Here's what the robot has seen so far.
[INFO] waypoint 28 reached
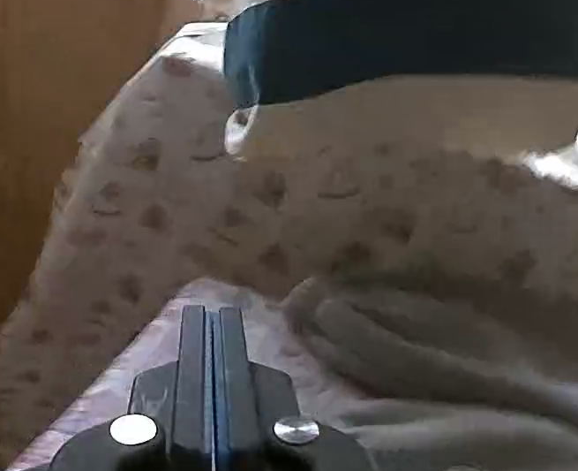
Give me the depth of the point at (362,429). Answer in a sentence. The image puts the point at (362,429) at a depth of 32.4 cm.
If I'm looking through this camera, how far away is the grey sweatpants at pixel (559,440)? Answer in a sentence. The depth at the grey sweatpants at pixel (559,440) is 32.7 cm.
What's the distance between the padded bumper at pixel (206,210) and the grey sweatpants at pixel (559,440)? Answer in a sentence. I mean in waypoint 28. A straight line from the padded bumper at pixel (206,210) to the grey sweatpants at pixel (559,440) would be 37.7 cm long.
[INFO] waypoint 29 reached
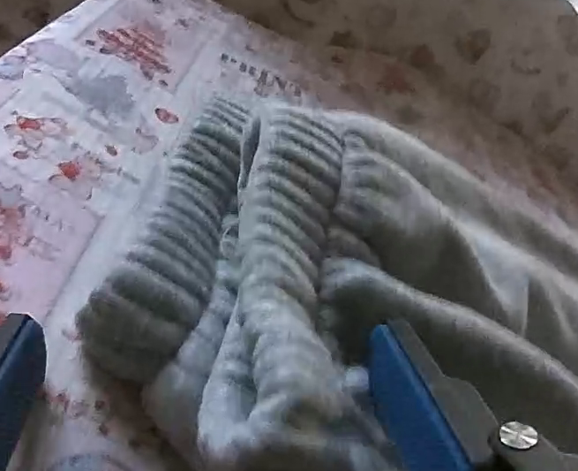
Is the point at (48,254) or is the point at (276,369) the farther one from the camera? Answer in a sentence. Checking the point at (48,254) against the point at (276,369), the farther from the camera turns out to be the point at (48,254).
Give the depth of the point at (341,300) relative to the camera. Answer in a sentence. Measured from the camera, the point at (341,300) is 12.5 cm away.
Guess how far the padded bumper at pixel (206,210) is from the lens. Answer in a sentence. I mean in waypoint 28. In camera coordinates, the padded bumper at pixel (206,210) has a depth of 52.6 cm.
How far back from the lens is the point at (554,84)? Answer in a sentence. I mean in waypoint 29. In camera coordinates, the point at (554,84) has a depth of 46.9 cm.
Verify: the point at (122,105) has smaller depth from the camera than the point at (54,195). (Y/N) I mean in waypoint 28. Y
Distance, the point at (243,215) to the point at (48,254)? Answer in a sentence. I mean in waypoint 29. The distance from the point at (243,215) to the point at (48,254) is 5.5 cm.
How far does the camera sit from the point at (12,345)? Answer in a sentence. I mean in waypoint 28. The range from the camera to the point at (12,345) is 57.3 cm.
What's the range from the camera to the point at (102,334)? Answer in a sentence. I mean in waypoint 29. Measured from the camera, the point at (102,334) is 11.4 cm away.
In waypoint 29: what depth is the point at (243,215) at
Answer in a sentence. The camera sees the point at (243,215) at a depth of 12.9 cm.
